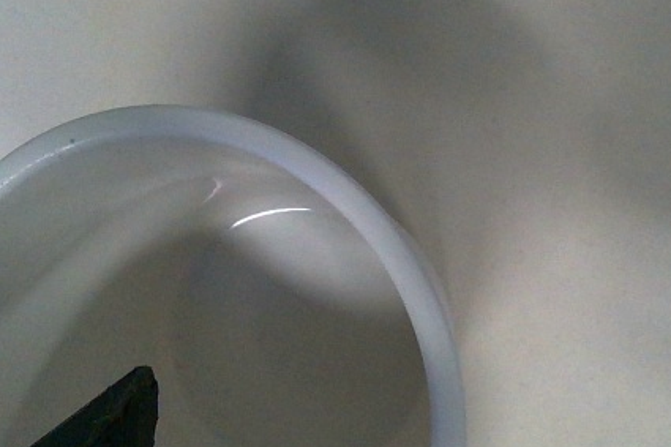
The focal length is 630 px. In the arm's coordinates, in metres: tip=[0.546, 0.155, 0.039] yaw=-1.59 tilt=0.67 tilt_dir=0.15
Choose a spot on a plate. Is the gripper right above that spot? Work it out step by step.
Plate: pixel (619, 179)
Going straight down, the gripper lands at: (416, 388)
Gap right in the picture ≈ 0.050 m
Gap up in the picture ≈ 0.050 m
Picture right, in the arm's axes = (cos(yaw), sin(yaw)) = (cos(-1.59), sin(-1.59)) = (-0.019, -1.000)
Picture up, in the arm's axes = (-sin(yaw), cos(yaw)) = (1.000, -0.019)
Move = gap right · picture right + gap up · picture up = 0.050 · (-0.019, -1.000) + 0.050 · (1.000, -0.019) = (0.049, -0.051) m
Target = tip + move = (0.546, 0.155) + (0.049, -0.051) = (0.595, 0.104) m
Distance to move = √(0.049² + (-0.051)²) = 0.071 m
Lined up (within 0.02 m)? 0.071 ≥ 0.02, so no
